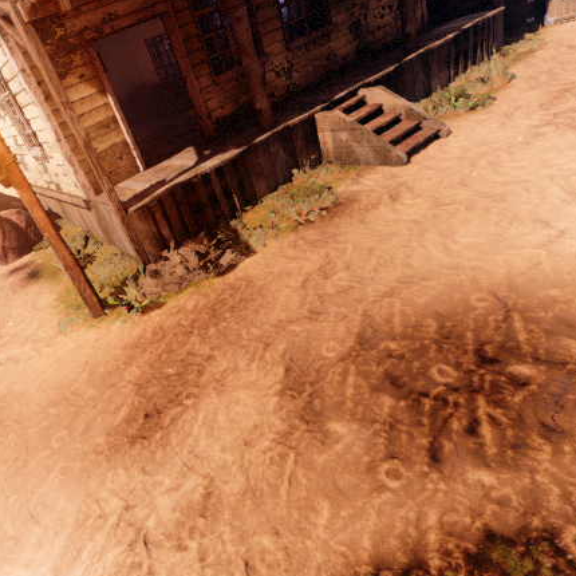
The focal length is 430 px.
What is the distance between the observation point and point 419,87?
9986 millimetres

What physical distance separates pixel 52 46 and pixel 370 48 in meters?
7.53

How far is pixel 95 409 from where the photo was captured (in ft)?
13.6

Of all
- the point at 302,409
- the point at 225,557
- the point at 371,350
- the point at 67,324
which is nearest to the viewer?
the point at 225,557

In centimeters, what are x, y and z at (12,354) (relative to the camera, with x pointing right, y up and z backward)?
(-396, -95, -564)

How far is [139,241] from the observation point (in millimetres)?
6560

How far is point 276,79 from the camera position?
976cm

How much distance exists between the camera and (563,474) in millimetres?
2637

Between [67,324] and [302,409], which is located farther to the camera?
[67,324]

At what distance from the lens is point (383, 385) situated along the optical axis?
3.54m

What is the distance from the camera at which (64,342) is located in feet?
18.1

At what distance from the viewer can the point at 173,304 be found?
18.4 ft

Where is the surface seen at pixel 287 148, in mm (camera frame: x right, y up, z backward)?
(-64, 2467, -8014)

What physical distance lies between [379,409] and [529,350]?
1218mm

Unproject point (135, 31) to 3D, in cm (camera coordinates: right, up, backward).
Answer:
(-526, 869, -1495)

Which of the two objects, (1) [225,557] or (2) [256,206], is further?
(2) [256,206]

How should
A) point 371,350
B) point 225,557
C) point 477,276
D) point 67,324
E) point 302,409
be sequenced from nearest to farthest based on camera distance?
point 225,557 < point 302,409 < point 371,350 < point 477,276 < point 67,324

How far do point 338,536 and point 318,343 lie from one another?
1.88m

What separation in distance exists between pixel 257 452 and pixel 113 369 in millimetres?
2353

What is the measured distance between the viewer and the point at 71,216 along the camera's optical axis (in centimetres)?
1018

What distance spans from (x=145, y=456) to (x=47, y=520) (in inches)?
35.7

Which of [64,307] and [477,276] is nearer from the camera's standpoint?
[477,276]

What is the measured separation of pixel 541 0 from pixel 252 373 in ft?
46.5
